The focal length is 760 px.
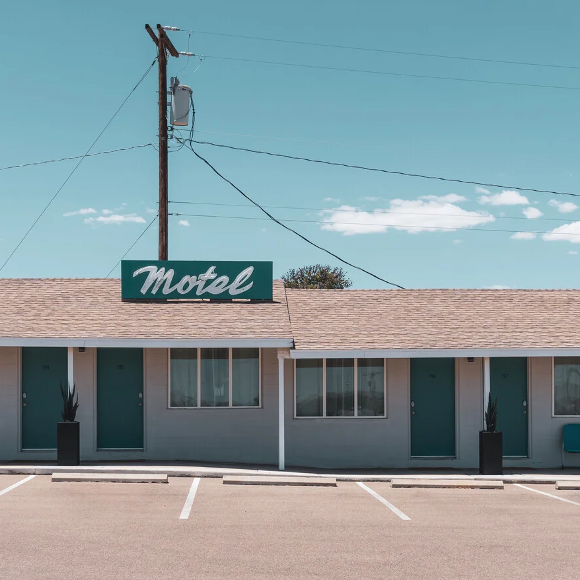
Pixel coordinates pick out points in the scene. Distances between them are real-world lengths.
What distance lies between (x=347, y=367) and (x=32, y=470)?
6.79 meters

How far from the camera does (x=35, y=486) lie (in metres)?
12.7

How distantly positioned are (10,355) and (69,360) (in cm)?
206

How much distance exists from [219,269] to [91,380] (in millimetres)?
3804

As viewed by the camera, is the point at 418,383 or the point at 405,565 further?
the point at 418,383

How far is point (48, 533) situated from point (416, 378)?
31.5 ft

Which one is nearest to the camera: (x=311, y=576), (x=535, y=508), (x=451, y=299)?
(x=311, y=576)

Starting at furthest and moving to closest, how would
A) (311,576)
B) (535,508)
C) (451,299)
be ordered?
(451,299)
(535,508)
(311,576)

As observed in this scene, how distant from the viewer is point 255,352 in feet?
54.1

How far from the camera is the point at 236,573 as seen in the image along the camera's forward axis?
7.60 meters

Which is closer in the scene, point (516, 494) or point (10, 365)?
point (516, 494)

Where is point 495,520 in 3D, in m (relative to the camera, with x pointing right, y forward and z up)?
(2.84, 10.57, -3.18)

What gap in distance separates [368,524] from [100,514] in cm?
365

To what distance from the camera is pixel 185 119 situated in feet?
68.3

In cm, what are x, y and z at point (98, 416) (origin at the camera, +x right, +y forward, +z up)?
(-407, 1613, -268)

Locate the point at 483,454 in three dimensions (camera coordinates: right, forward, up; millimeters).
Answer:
(3858, 15239, -3292)

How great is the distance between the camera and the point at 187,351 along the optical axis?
16.4 metres

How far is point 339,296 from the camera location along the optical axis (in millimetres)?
19589

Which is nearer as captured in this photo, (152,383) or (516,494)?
(516,494)

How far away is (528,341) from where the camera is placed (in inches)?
627

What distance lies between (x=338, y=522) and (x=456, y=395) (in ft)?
23.7

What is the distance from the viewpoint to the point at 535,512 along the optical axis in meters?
11.3

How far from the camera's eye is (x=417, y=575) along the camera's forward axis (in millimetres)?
7647
